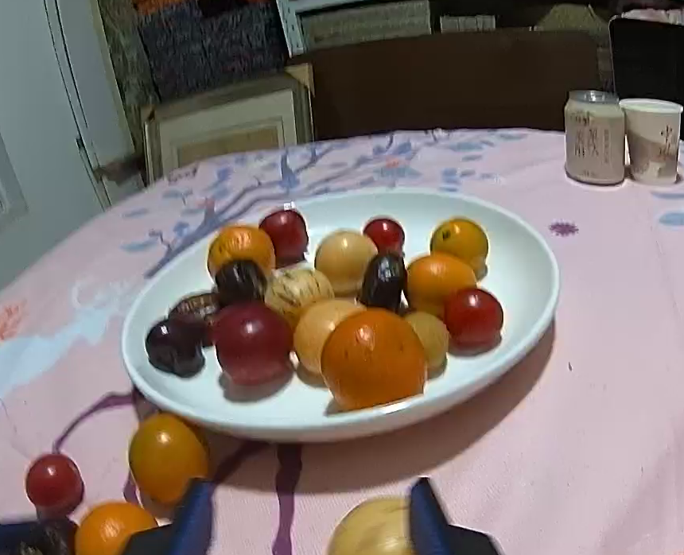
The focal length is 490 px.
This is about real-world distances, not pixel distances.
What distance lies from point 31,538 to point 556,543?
213 mm

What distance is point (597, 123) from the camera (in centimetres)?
42.0

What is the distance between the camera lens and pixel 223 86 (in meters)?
1.579

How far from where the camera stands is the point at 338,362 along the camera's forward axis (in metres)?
0.195

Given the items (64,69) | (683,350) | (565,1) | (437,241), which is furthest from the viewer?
(64,69)

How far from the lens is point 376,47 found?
131.7 centimetres

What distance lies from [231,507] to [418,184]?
15.22 inches

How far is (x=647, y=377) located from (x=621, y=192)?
0.953 ft

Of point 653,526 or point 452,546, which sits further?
point 653,526

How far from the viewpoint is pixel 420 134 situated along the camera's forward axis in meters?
0.669

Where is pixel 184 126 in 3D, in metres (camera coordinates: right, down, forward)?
(-0.513, -0.526, 1.541)

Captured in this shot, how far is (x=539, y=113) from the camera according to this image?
1.227 m

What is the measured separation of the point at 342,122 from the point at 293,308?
1.269 m

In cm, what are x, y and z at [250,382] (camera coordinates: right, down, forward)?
(-4.4, 5.1, 23.2)

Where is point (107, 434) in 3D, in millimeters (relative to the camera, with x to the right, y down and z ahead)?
(-131, 84, 241)

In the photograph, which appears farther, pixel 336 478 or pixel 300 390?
pixel 300 390

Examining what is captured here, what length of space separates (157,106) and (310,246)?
1532 mm

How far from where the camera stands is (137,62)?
160.3 centimetres

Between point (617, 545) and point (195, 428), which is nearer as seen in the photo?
point (617, 545)

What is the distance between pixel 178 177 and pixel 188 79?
1.091 metres

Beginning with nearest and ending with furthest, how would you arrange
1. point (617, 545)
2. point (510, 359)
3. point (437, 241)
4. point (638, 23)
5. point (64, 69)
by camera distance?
1. point (617, 545)
2. point (510, 359)
3. point (437, 241)
4. point (638, 23)
5. point (64, 69)

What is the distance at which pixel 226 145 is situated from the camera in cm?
150.9

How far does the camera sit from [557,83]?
3.857 ft
